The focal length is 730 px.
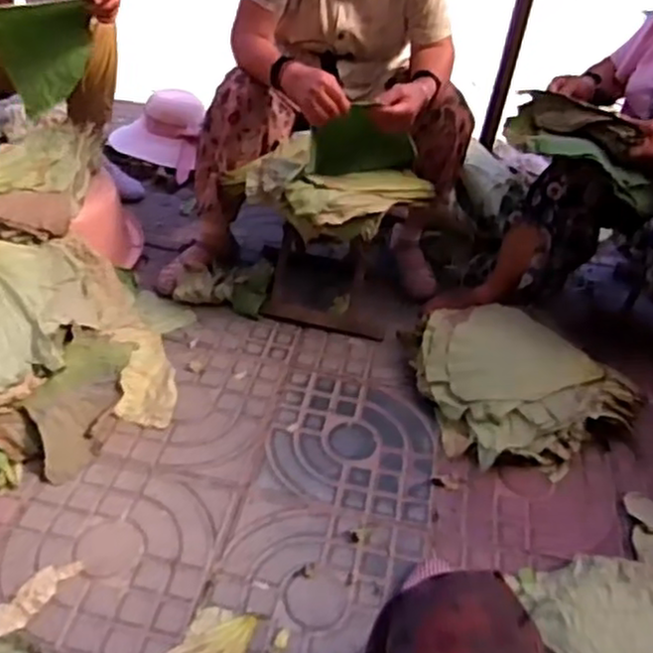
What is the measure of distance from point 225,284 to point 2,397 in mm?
521

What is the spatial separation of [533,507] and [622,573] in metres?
0.193

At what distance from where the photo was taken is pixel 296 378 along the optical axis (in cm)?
140.7

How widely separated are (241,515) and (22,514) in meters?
0.319

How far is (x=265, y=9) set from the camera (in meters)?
1.423

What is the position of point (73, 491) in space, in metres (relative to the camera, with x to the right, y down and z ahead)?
(-0.383, 0.246, 1.141)

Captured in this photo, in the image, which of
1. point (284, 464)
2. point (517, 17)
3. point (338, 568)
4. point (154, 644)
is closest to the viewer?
point (154, 644)

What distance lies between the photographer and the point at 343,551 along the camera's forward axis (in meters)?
1.128

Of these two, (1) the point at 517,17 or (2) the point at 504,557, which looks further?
(1) the point at 517,17

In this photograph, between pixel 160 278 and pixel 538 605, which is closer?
pixel 538 605

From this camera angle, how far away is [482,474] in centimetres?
126.6

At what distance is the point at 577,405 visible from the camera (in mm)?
1319

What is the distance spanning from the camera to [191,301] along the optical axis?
151.6 centimetres

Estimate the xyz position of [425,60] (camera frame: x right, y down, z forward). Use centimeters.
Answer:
(20.8, -56.2, 148.7)

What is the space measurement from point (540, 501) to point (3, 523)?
32.70 inches

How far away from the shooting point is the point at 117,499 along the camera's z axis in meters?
1.146

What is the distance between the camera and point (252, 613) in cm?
104.6

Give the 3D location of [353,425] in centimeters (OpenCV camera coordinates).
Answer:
(5.0, 17.5, 134.2)

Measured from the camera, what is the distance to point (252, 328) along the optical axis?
4.945 ft

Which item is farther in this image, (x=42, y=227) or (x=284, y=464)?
(x=42, y=227)

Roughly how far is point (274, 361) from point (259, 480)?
0.293 metres

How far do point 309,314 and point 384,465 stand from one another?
1.282ft

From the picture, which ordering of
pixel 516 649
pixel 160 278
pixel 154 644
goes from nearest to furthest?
pixel 516 649, pixel 154 644, pixel 160 278
